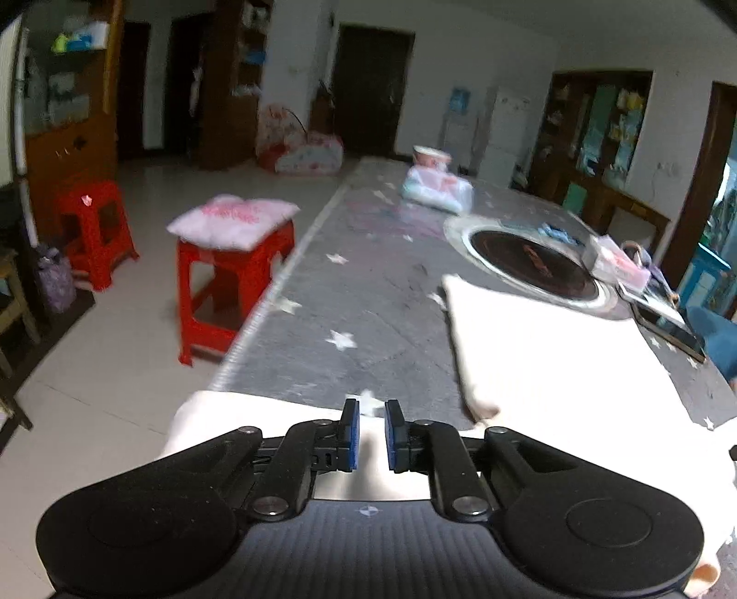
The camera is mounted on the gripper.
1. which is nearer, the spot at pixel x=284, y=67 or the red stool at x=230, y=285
Going with the red stool at x=230, y=285.
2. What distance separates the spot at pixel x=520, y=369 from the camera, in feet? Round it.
About 1 foot from the camera.
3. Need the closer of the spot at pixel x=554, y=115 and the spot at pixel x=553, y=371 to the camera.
It looks like the spot at pixel x=553, y=371 is nearer.
